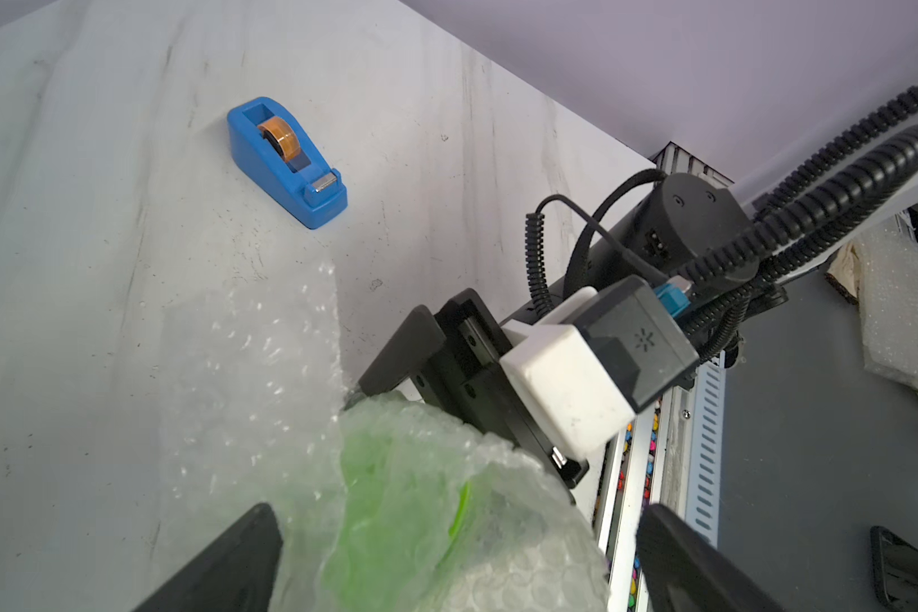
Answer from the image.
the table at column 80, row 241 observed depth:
31.0 cm
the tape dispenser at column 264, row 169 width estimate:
6.5 cm
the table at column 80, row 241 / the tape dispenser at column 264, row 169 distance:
15.3 cm
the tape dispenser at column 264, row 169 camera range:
35.4 cm
